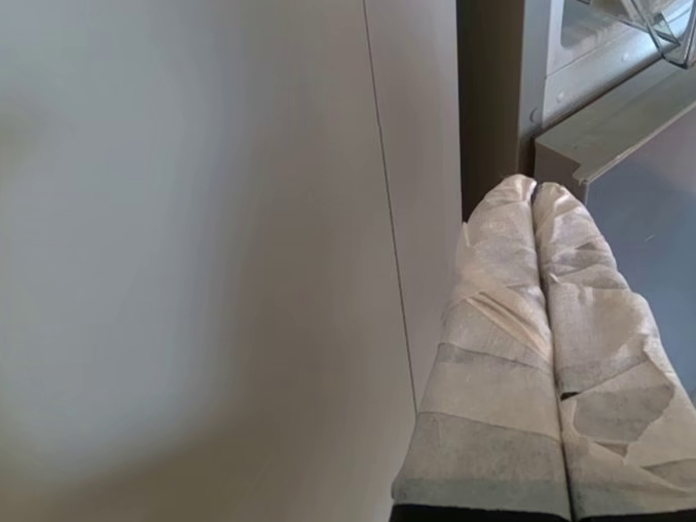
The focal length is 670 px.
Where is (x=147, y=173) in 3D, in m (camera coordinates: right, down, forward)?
(-0.086, -0.039, 0.314)

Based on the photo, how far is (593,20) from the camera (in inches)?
18.30

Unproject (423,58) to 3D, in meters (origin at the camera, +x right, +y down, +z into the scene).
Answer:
(0.044, -0.118, 0.381)

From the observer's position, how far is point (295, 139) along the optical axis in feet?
1.17

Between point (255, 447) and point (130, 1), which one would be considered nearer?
point (130, 1)

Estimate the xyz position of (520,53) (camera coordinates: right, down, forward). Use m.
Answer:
(0.111, -0.134, 0.414)

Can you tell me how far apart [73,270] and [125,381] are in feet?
0.26

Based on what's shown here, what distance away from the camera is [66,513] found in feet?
1.30

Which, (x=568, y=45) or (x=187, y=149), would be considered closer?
(x=187, y=149)

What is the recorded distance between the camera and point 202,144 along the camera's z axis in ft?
1.06

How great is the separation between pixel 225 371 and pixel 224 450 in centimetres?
7.1

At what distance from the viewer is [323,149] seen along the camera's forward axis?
1.218 ft

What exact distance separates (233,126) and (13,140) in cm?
9.1

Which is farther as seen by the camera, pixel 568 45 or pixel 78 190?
pixel 568 45

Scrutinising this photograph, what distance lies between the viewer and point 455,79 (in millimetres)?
410

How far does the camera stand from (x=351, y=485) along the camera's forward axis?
606 mm

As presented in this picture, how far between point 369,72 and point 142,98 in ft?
0.40

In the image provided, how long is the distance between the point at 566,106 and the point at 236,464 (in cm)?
34.6

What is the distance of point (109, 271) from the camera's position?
1.081 feet

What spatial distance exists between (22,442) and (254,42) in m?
0.22

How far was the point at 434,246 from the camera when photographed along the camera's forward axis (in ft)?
1.62
